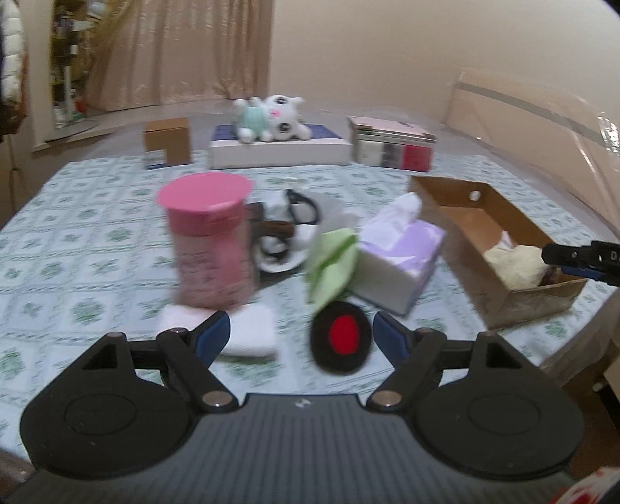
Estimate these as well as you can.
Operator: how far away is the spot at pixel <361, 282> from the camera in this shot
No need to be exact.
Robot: 13 inches
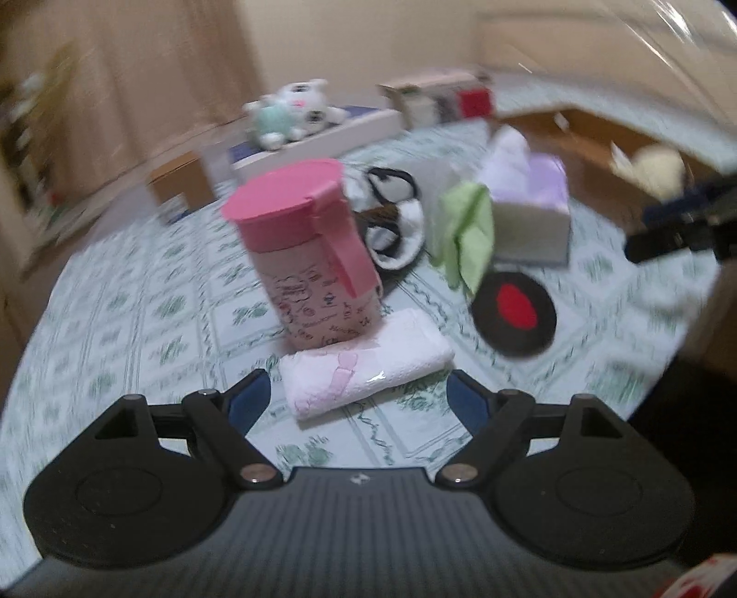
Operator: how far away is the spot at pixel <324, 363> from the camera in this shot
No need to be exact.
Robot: 9 inches
